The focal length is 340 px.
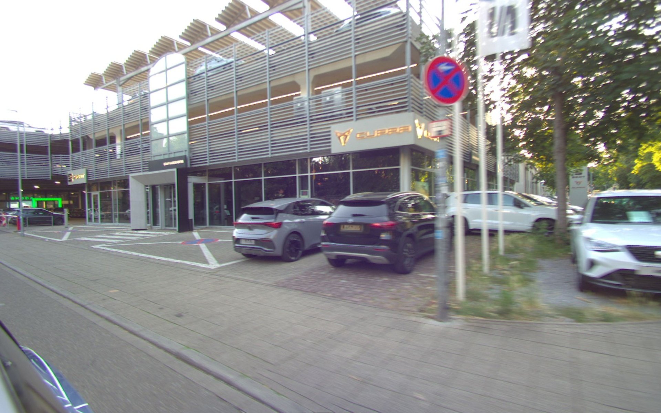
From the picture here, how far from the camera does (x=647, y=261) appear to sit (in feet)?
14.3

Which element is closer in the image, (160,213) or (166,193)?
(160,213)

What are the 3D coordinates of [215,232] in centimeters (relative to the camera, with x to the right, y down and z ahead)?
(-535, 130, 1674)

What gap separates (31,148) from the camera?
37.3 meters

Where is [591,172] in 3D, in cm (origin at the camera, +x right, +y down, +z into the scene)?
(2940, -350, 3791)

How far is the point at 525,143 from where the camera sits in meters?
11.8

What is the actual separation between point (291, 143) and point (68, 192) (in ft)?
221

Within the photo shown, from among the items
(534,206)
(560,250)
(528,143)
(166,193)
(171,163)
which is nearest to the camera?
(560,250)

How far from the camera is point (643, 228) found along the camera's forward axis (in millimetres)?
4715

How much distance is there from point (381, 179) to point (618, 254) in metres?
25.5

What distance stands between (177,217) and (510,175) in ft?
107

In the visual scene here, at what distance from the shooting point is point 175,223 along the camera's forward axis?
2051 cm

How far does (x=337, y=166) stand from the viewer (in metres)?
39.0

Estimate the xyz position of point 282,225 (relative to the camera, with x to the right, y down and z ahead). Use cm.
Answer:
(-103, 46, 826)

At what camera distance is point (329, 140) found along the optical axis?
13.0 metres

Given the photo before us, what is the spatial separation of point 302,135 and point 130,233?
39.3 ft

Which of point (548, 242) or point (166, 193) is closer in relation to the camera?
point (548, 242)

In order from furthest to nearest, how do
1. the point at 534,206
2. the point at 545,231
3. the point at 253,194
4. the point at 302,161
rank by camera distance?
the point at 253,194 > the point at 302,161 > the point at 534,206 > the point at 545,231

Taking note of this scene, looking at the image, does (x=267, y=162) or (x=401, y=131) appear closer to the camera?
(x=401, y=131)

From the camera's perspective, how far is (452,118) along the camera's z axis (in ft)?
13.3

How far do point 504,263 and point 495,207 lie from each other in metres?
4.59

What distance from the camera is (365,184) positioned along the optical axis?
31133mm

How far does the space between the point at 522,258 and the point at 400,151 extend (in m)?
6.53
